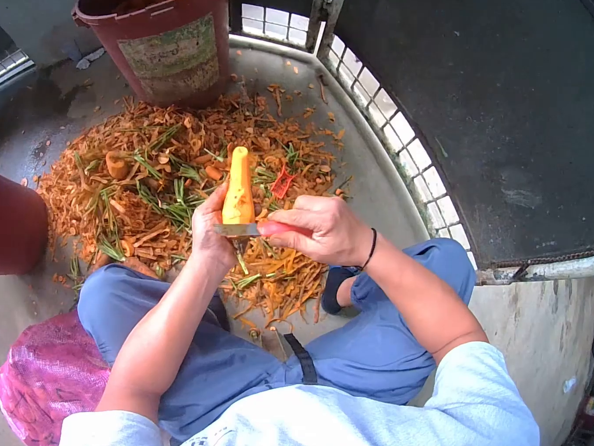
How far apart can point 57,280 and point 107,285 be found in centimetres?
72.2

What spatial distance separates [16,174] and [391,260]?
1392mm

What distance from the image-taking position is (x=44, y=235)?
2.210 feet

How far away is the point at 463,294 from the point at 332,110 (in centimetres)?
80.6

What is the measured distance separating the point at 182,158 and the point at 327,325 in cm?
70.4

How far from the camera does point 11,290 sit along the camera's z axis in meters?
0.623

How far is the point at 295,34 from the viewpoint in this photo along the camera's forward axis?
90.4 cm

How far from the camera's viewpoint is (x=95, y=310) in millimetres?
301

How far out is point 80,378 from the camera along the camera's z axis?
1.565ft

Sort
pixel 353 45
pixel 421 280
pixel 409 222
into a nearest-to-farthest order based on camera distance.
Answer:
pixel 421 280 → pixel 353 45 → pixel 409 222

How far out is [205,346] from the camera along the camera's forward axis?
0.390 meters

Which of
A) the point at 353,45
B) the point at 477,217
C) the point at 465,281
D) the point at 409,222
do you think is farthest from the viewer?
the point at 409,222

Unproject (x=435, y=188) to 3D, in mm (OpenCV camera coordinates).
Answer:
(567, -132, 980)

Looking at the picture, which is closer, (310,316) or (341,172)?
(310,316)

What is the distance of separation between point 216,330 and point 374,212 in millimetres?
693

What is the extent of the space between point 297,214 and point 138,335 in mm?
272

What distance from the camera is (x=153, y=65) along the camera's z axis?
55.6 centimetres

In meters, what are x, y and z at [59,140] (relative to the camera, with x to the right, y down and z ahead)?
(-0.965, -0.352, 0.751)

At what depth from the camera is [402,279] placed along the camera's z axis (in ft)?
1.135

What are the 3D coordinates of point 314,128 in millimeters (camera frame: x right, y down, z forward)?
(71, -342, 941)

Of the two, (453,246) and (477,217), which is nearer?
(453,246)

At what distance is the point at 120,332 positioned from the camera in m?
0.314

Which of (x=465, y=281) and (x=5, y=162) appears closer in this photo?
(x=465, y=281)
